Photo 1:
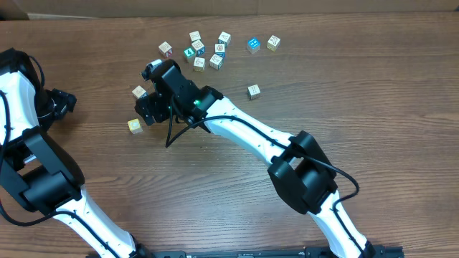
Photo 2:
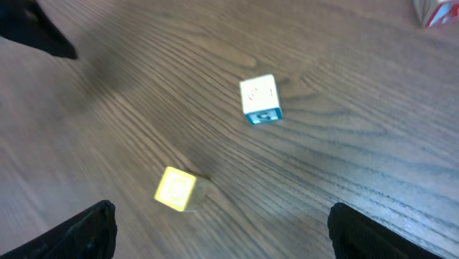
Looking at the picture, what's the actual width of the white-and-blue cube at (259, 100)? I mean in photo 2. Roughly 3.1 centimetres.
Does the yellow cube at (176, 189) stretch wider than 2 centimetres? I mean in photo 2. Yes
